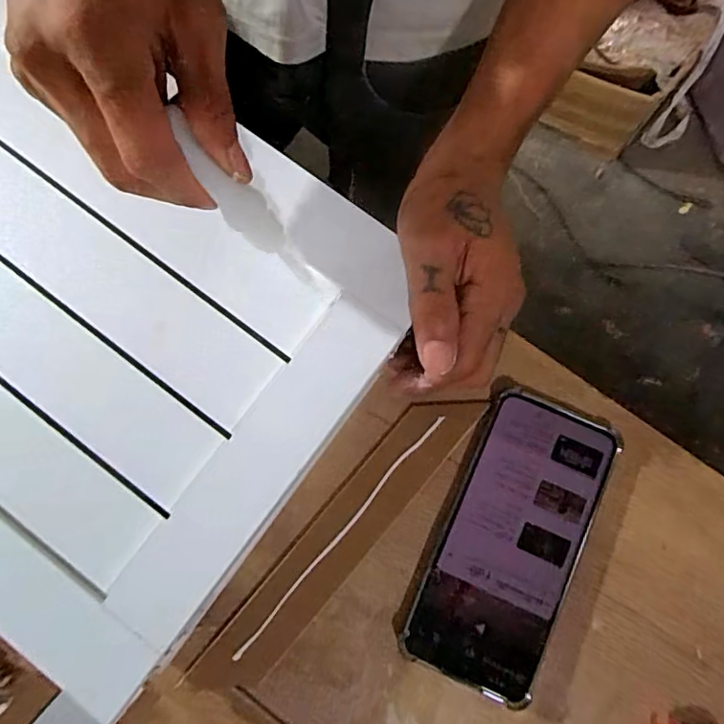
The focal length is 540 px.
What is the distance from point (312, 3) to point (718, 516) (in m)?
0.415

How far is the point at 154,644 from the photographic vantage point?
0.252 m

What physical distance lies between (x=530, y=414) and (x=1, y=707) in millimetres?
333

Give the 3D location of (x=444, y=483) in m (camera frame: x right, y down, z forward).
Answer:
(0.050, 0.073, 0.322)

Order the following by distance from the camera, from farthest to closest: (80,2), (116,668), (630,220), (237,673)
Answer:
1. (630,220)
2. (237,673)
3. (116,668)
4. (80,2)

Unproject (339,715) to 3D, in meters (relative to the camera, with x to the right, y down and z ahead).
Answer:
(-0.013, 0.200, 0.304)

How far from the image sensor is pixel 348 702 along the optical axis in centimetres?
30.5

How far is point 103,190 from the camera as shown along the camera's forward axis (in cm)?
29.1

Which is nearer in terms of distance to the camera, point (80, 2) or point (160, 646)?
point (80, 2)

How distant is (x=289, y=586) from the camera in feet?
1.020

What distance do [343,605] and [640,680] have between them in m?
0.176

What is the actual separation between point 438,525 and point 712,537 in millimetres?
165

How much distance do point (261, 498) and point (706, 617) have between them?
26.7cm

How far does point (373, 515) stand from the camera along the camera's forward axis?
31.5 centimetres

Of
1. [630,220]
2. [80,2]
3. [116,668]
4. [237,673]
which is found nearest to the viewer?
[80,2]

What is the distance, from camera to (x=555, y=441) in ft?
1.040

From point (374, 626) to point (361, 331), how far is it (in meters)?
0.173

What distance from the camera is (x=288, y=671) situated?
306mm

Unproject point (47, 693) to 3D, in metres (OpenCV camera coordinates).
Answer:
(-0.179, 0.189, 0.305)

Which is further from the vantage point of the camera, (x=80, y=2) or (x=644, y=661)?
(x=644, y=661)

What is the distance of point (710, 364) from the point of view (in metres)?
1.281

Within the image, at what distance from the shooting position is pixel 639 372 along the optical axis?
133.1 centimetres

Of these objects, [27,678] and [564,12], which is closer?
[564,12]
